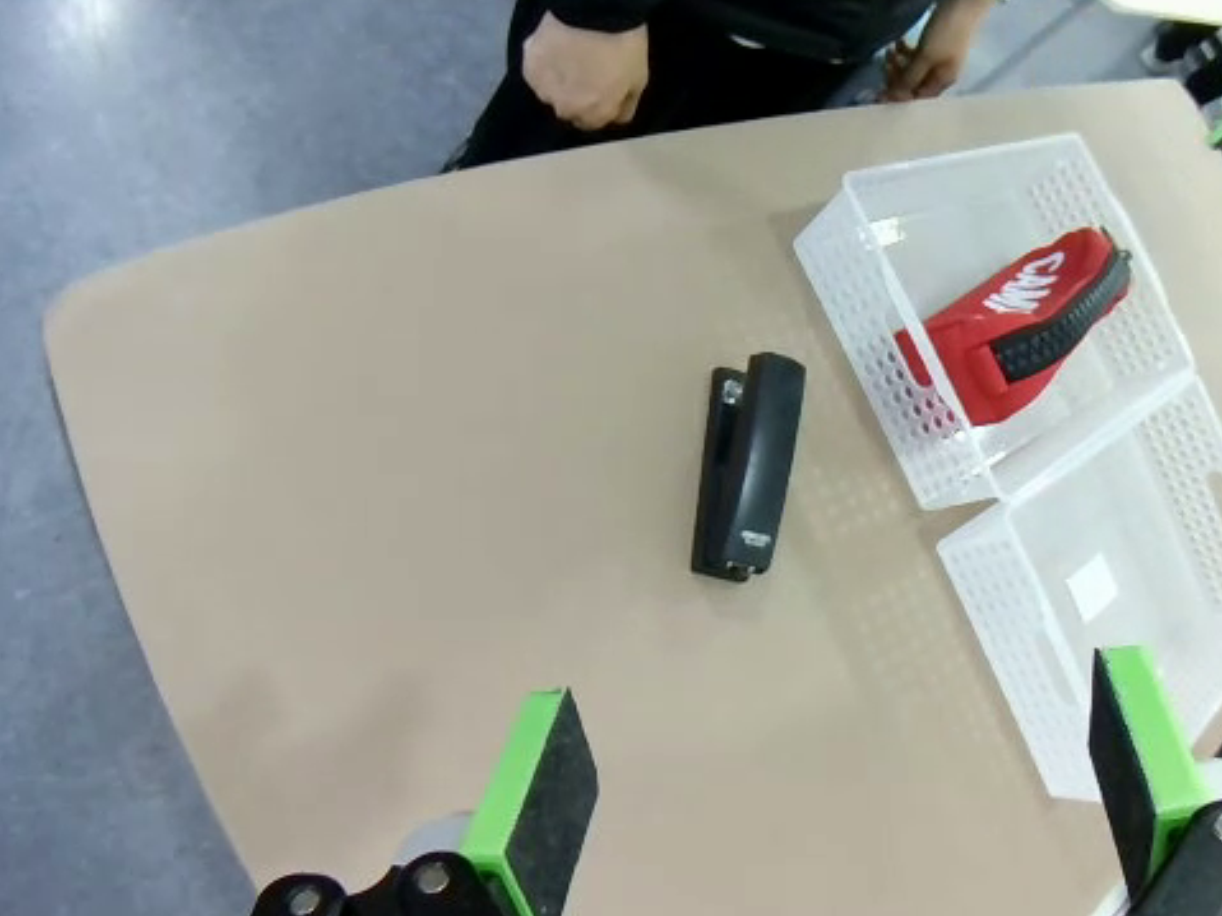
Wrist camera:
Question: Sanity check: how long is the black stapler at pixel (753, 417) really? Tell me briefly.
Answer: I'd say 118 mm.

